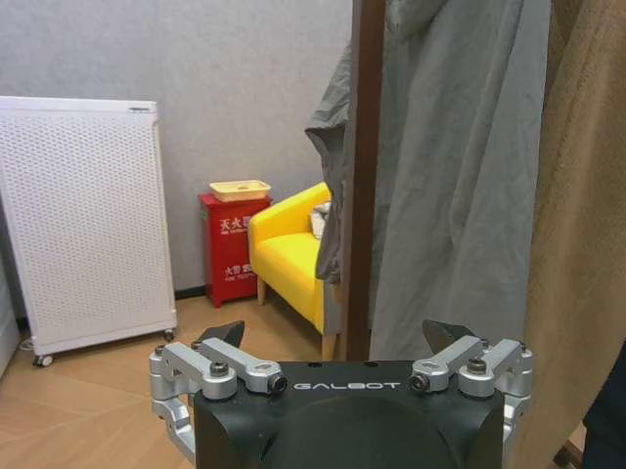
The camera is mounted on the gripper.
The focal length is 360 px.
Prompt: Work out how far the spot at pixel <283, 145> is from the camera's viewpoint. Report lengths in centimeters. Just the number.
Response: 203.5

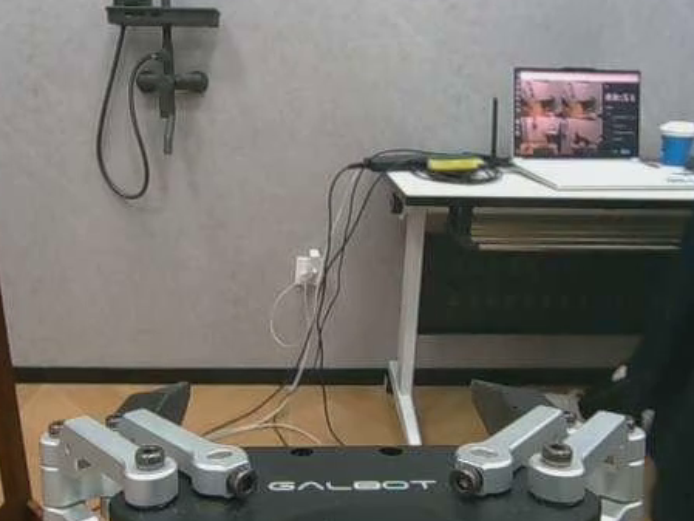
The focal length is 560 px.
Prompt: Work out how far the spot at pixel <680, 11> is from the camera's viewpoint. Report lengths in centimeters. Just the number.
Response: 157.5

